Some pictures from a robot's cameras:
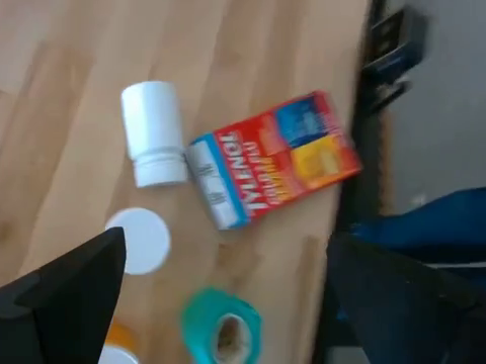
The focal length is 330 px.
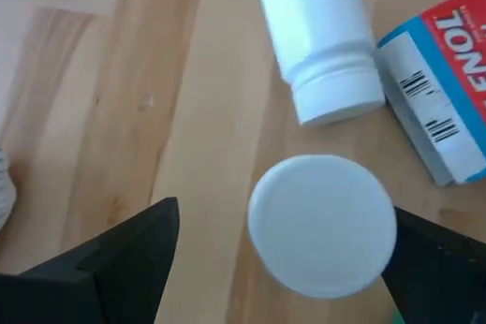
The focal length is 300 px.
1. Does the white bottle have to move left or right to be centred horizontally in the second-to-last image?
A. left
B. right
B. right
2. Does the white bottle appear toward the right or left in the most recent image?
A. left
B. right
B. right
